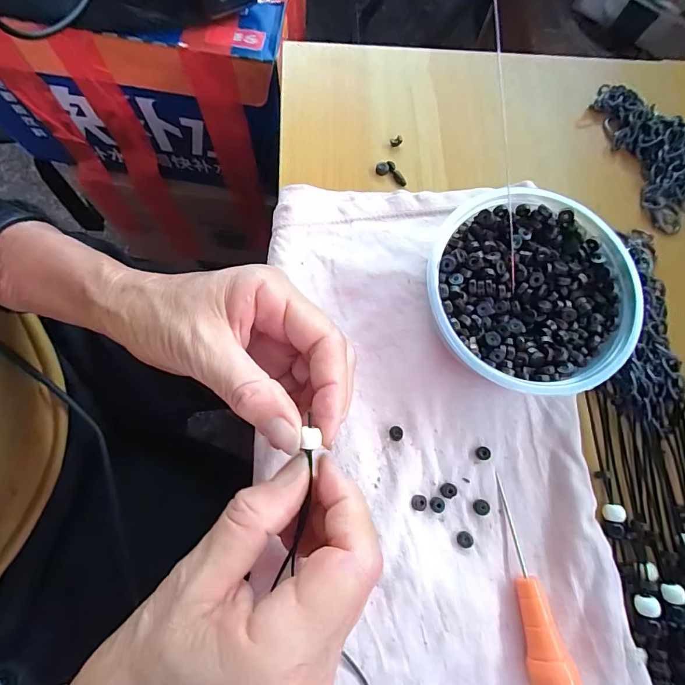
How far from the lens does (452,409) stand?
0.23 meters

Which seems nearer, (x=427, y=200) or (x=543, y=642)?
(x=543, y=642)

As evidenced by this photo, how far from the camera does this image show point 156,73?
14.71 inches

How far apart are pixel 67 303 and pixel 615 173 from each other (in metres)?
0.36

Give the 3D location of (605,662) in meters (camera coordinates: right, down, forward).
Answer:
(0.127, 0.155, 0.191)

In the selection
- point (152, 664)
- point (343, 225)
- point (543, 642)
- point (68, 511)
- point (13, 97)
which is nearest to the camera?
point (152, 664)

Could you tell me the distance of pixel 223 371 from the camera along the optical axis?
0.16m

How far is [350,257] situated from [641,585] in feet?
0.78

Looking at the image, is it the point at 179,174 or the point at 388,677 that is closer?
the point at 388,677

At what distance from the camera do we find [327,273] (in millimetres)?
244

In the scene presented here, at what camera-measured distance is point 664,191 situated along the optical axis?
0.889 feet

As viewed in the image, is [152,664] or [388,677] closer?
[152,664]

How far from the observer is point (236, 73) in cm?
36.4

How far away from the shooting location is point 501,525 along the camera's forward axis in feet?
0.70

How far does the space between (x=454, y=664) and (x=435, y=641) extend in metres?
0.01

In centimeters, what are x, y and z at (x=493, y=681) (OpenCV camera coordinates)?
(7.4, 16.5, 19.3)

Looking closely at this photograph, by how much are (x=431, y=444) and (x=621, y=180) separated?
0.24 meters

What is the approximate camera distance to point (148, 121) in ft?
1.42

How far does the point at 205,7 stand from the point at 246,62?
55 millimetres

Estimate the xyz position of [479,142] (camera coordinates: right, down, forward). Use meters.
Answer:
(0.103, -0.150, 0.296)

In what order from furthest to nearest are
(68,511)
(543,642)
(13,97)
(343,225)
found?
(13,97) → (68,511) → (343,225) → (543,642)

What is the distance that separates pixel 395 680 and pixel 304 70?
14.82 inches

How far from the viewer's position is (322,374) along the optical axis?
0.555ft
